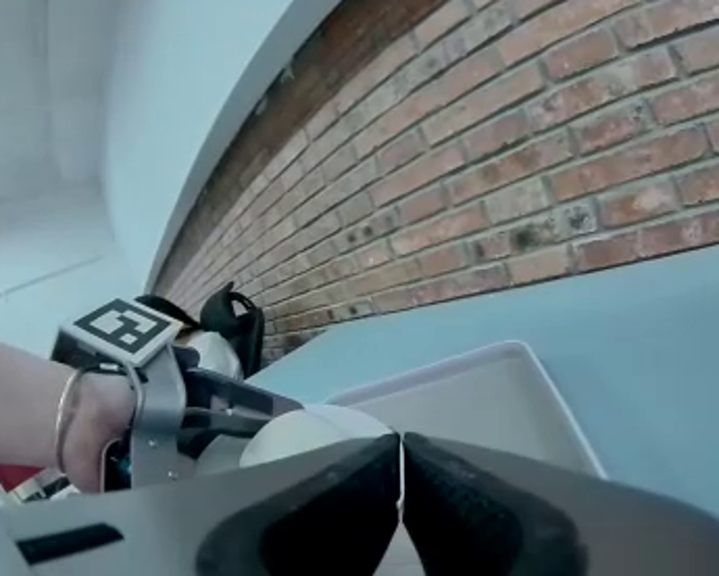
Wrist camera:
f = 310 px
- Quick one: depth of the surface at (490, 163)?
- 19.0 inches
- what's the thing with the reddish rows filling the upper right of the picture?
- it's a brick wall.
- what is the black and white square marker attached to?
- it's on the hand-held gripper device next to the person's wrist.
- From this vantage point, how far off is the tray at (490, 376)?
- 10.5 inches
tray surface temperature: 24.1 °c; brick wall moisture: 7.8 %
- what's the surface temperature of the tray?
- 24.1 °c
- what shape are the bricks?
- the bricks are rectangular.
